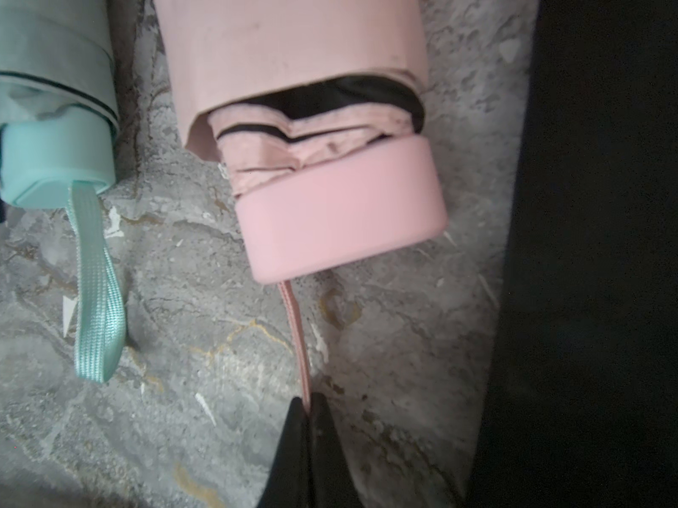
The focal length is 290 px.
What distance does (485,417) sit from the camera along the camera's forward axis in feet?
0.289

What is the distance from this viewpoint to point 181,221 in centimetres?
11.1

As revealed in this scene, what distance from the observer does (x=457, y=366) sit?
90 mm

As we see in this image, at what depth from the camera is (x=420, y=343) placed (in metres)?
0.092

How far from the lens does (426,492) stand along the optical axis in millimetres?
93

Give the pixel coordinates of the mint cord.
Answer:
[95,285]

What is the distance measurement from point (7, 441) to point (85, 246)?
0.143m

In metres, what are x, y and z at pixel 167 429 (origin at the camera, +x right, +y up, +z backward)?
(-0.073, -0.069, -0.114)

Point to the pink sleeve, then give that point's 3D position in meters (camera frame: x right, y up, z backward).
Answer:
(293, 56), at (-0.010, 0.041, -0.062)

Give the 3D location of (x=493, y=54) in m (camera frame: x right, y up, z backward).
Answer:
(0.045, 0.054, -0.087)

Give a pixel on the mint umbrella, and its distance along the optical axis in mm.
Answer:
[51,153], 86 mm

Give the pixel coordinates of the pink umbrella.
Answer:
[342, 211]

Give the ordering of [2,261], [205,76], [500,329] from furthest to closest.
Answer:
[2,261] → [500,329] → [205,76]

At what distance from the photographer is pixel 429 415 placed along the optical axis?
9.2cm

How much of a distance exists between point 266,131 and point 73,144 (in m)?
0.080

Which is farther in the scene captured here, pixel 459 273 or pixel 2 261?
pixel 2 261

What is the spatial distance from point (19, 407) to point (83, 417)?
49mm

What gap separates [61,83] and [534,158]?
147 mm

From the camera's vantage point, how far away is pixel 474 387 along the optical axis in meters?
0.089

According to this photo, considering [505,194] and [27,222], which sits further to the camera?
[27,222]

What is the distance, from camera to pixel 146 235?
0.375 feet
